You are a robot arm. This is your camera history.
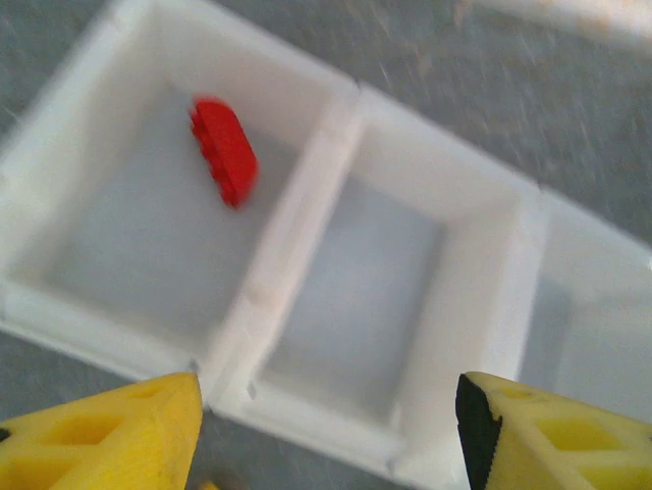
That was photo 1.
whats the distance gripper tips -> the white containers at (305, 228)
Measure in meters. 0.102 m
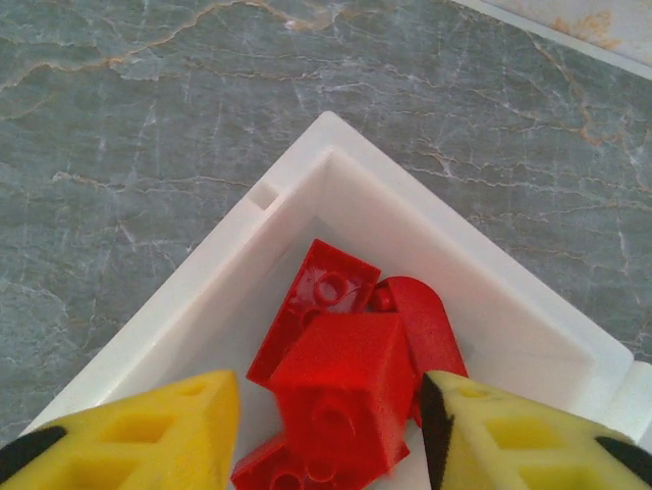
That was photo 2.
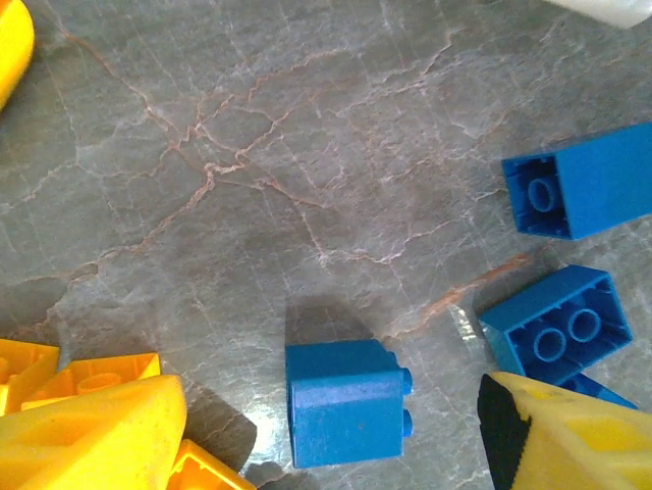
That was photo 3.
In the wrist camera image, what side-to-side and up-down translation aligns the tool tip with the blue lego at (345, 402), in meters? Right 0.006 m; down 0.033 m
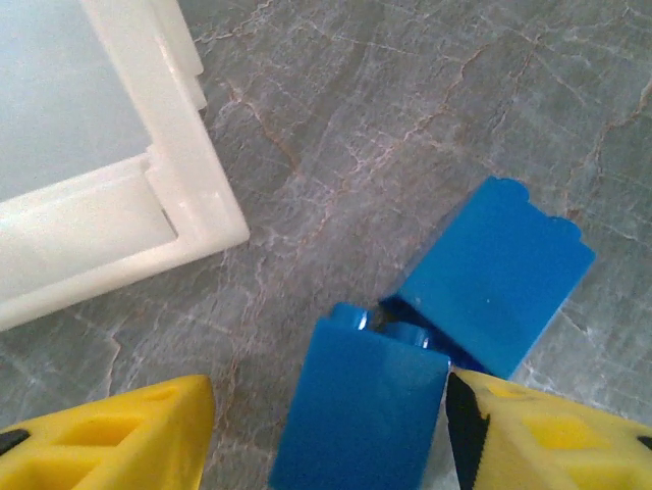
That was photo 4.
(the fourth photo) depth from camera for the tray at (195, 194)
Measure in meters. 0.086 m
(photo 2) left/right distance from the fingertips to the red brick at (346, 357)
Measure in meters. Right 0.006 m
